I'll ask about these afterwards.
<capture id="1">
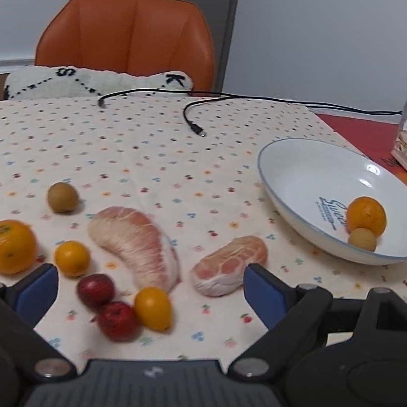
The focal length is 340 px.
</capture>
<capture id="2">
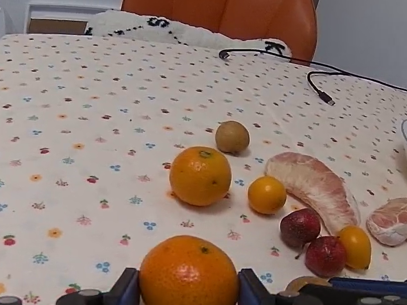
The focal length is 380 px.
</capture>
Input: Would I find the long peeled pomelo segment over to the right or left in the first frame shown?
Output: left
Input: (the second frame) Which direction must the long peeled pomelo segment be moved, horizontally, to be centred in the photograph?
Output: left
